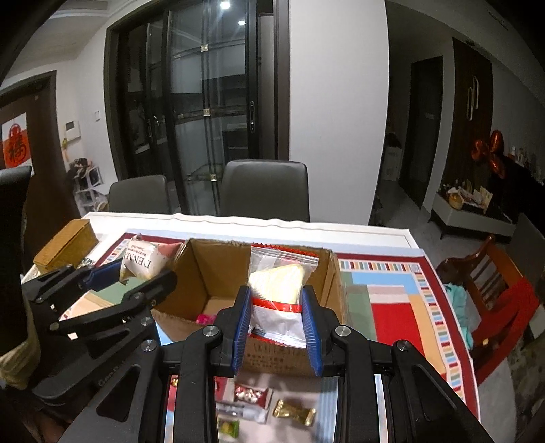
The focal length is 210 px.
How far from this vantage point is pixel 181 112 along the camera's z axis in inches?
48.93

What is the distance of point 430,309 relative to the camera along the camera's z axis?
35.0 cm

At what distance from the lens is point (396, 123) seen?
2.668m

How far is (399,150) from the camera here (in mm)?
2756

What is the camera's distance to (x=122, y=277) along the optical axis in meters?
0.140

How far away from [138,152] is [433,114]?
342.7cm

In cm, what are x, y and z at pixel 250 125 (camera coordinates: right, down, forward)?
(-16.9, -72.0, 124.4)

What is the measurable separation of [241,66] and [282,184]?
930 mm

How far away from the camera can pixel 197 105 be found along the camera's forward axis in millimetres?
1208

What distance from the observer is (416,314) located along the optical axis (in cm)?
34.7

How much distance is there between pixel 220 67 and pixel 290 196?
1.062 metres

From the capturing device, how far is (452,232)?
178.6 centimetres

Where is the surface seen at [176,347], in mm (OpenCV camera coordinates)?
(-40, 45, 69)

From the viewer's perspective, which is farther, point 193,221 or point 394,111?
point 394,111

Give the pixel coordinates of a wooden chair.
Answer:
[490,283]

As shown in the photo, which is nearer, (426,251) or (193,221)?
(193,221)

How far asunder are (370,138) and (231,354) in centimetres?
133.8

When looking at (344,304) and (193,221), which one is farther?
(193,221)
